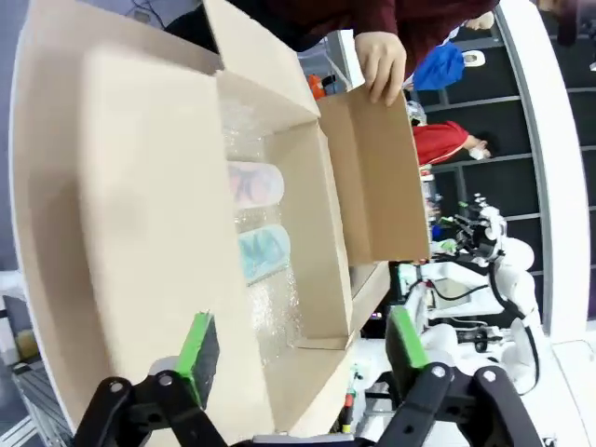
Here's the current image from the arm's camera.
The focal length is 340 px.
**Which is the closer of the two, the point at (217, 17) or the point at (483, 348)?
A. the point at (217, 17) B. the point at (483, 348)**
A.

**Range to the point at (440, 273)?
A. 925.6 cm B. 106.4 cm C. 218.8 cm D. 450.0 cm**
C.

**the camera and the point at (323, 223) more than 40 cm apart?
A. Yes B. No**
A.

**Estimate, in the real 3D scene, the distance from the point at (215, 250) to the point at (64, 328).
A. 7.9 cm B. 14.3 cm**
B.

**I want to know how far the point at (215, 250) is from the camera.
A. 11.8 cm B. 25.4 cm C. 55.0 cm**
B.

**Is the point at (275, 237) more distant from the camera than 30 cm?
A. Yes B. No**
A.

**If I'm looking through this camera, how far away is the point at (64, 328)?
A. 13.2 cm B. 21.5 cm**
B.

